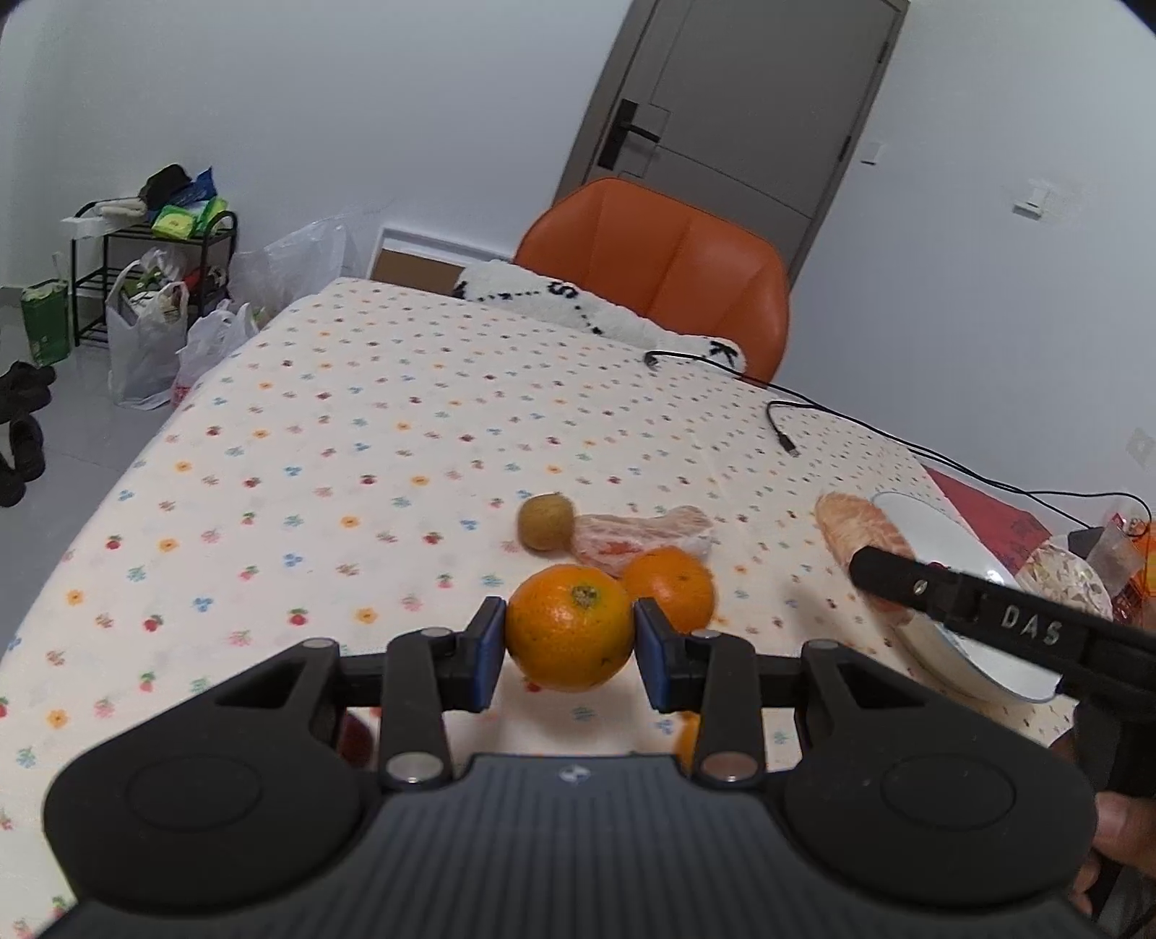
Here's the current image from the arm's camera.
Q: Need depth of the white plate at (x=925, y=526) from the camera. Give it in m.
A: 0.361 m.
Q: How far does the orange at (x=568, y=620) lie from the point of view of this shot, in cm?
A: 13.4 cm.
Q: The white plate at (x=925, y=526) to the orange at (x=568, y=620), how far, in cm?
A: 36.0 cm.
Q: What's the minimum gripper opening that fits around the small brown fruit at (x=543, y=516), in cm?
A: 2.5 cm.
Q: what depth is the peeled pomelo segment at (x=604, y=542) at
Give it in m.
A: 0.238 m.
